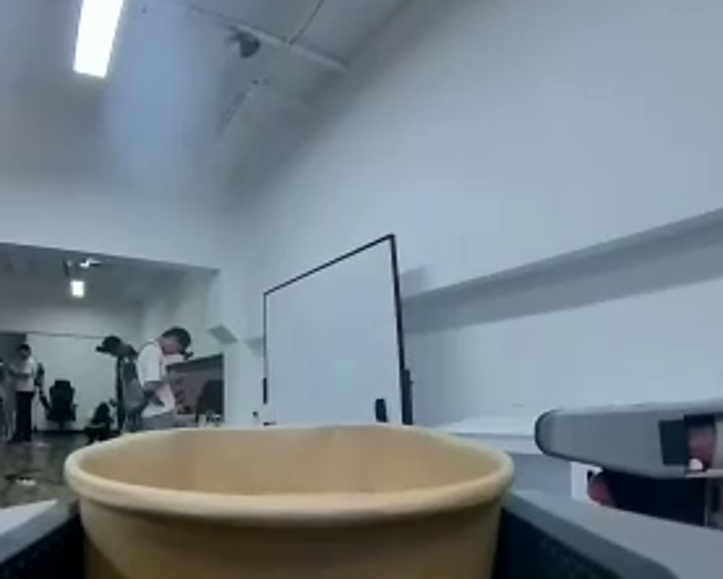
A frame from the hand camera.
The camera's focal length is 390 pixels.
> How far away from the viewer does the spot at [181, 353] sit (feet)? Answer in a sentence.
Seen from the camera, the spot at [181, 353] lies at a depth of 9.6 ft.
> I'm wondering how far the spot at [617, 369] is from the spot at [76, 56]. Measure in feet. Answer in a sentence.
Between the spot at [76, 56] and the spot at [617, 369], the distance is 9.6 ft.
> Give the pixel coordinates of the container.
[285, 554]
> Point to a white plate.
I can't tell, because I don't see any white plate.
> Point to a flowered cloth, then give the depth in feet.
This image doesn't seem to have a flowered cloth in it.
